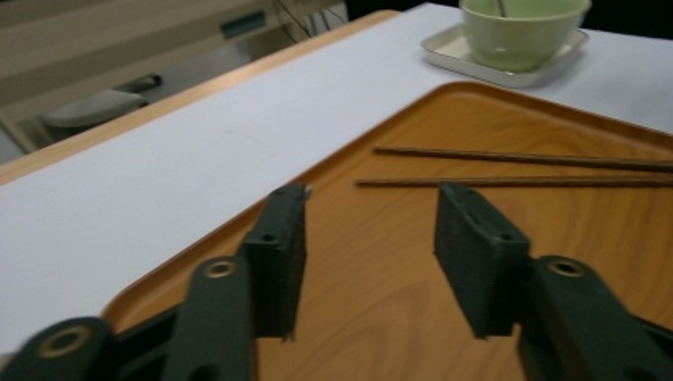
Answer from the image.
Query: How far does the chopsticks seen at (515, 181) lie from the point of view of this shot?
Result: Approx. 9.8 in.
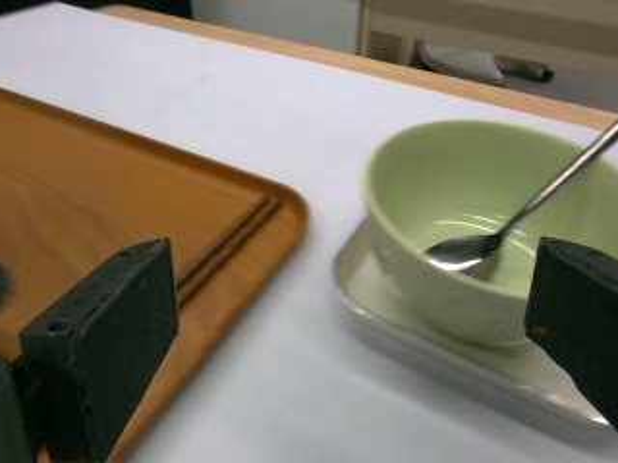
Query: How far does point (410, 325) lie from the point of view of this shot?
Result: Approx. 7.8 in.
